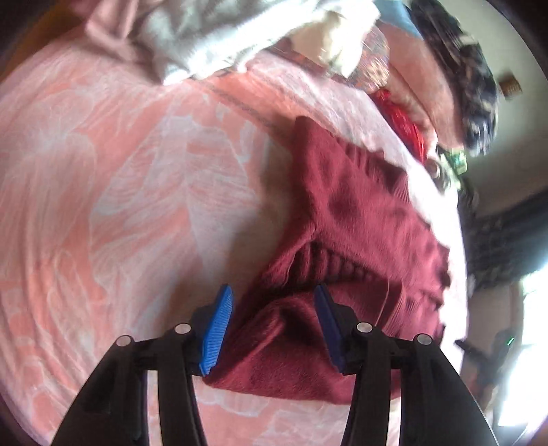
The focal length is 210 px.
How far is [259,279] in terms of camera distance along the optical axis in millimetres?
184

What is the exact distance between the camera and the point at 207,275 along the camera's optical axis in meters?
0.17

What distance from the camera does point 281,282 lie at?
0.19m

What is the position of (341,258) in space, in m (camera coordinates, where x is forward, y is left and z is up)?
(0.235, -0.079, -0.030)

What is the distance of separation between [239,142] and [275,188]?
0.232 feet

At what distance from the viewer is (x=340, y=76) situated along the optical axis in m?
0.34

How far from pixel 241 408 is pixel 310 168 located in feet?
0.89

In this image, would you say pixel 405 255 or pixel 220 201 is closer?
pixel 220 201

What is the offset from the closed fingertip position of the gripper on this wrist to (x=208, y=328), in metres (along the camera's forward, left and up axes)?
(-0.052, 0.027, -0.005)

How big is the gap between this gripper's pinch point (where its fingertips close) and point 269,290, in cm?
5.5

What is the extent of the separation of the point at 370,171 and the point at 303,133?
15.6 centimetres

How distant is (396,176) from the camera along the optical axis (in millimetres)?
339

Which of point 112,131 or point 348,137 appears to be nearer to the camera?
point 112,131

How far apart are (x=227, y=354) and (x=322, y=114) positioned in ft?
1.28

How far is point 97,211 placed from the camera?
0.451 ft

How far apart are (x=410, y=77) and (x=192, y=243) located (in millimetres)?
822

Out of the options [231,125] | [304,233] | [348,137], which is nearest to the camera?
[304,233]

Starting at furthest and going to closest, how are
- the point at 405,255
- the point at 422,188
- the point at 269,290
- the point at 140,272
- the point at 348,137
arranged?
the point at 422,188
the point at 348,137
the point at 405,255
the point at 269,290
the point at 140,272

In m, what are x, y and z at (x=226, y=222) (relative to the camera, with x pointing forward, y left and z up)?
(0.196, 0.044, 0.010)

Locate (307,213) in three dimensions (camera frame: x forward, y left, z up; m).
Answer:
(0.217, -0.035, 0.020)

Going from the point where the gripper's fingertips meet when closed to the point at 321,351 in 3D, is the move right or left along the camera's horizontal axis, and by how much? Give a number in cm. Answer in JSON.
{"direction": "right", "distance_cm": 4.4}

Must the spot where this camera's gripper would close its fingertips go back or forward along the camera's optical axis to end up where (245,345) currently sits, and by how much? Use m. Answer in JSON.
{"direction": "forward", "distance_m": 0.021}

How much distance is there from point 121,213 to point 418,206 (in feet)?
1.94

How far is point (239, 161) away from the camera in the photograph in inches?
8.78

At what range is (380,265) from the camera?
26.5 cm

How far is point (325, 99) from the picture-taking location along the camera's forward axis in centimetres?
36.4

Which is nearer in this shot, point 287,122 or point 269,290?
point 269,290
